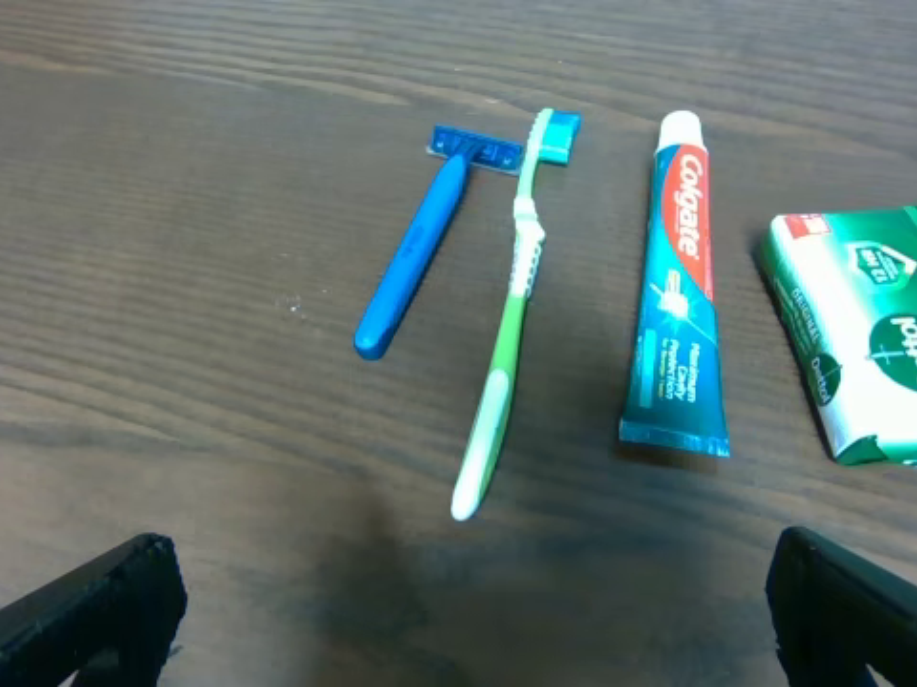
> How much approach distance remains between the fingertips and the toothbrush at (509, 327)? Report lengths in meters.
Approximately 0.129 m.
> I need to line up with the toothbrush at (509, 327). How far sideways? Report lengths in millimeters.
18 mm right.
